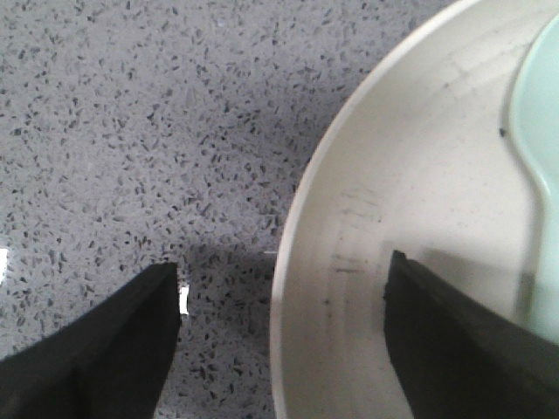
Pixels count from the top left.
Give me the range from the camera to the spot at pixel x=284, y=100. In cm, please. A rough figure will do. Reply in plain English.
Approximately 14 cm.

Could you estimate how far the spot at pixel x=269, y=69 is from the camera? In cm, please. A rough figure will do. Reply in plain English.
It's roughly 14 cm from the lens.

Is the spot at pixel x=536, y=144 nearer to the camera than the spot at pixel x=7, y=39, or the other way round? Reply in plain English.
The spot at pixel x=536, y=144 is nearer the lens.

i need the depth for the spot at pixel x=230, y=220
In cm, please. A rough figure will do. Reply in plain English.
Roughly 14 cm.

How far away does the plate seen at x=410, y=201 sit from the point where this was shot? In cm, please. A rough figure will do. Reply in plain English.
Depth: 13 cm.

